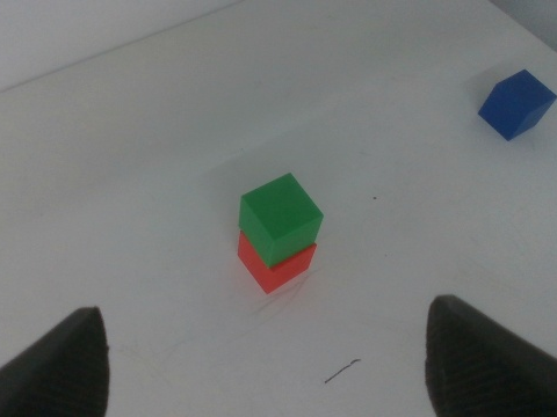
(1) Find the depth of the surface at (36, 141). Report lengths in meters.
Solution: 0.581 m
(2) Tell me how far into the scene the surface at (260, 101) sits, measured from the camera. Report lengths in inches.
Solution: 25.1 in
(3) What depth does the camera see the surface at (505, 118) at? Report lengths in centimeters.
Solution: 61.4 cm
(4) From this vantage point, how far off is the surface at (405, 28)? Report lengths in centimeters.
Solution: 72.5 cm
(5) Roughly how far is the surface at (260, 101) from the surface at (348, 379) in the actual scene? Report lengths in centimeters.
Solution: 34.2 cm
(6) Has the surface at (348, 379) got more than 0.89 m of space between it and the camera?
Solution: nope
